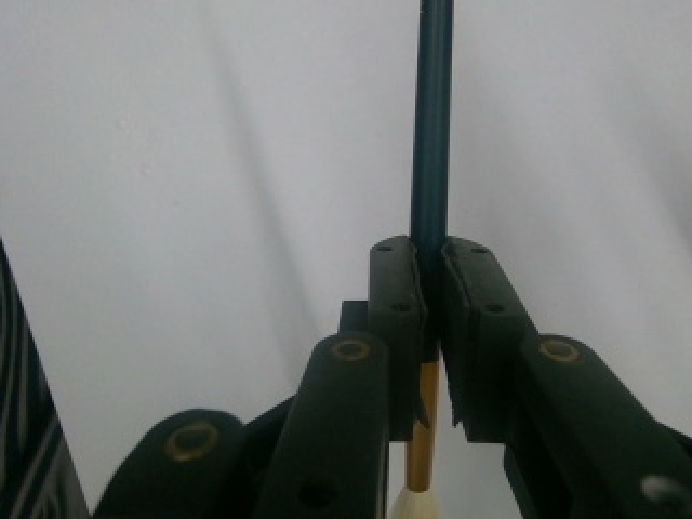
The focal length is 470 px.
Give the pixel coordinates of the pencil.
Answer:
(431, 130)

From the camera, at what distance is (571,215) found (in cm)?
17.7

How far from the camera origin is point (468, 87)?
18.7cm

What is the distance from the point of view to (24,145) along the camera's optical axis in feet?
0.614

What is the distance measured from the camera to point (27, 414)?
0.595 feet

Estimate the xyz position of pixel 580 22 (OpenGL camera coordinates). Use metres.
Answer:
(0.100, 0.101, -0.191)

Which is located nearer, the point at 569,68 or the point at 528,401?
the point at 528,401

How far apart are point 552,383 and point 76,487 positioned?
178 millimetres

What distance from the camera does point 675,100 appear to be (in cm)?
18.4

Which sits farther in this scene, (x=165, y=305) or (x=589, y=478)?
(x=165, y=305)

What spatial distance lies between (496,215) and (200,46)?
136 mm

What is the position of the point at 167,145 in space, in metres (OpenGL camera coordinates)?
(-0.068, 0.043, -0.186)

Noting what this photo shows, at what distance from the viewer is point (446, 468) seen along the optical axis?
162mm

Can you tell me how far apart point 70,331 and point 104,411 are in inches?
1.22

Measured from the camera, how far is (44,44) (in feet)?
0.637

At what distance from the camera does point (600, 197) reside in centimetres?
17.8

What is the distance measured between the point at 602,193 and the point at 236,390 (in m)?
0.158
